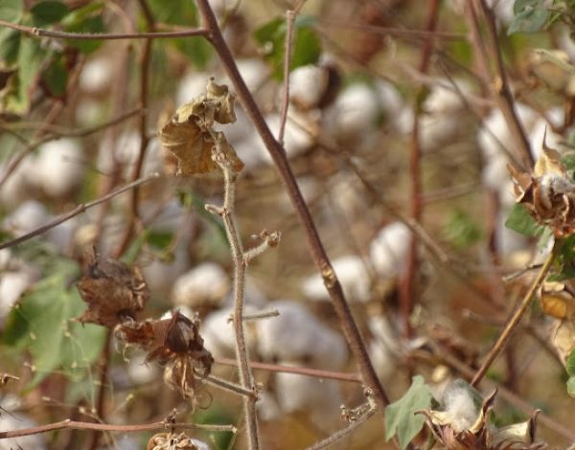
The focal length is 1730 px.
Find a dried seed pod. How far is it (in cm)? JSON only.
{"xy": [111, 292], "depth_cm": 100.6}
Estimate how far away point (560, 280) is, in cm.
96.6
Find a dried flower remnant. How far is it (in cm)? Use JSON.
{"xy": [172, 348], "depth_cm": 90.0}
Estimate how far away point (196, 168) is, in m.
0.95
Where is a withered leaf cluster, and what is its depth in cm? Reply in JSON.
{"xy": [200, 131], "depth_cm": 93.8}
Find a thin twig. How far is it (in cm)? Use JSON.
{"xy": [296, 370], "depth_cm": 100.6}
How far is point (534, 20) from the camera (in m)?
1.01
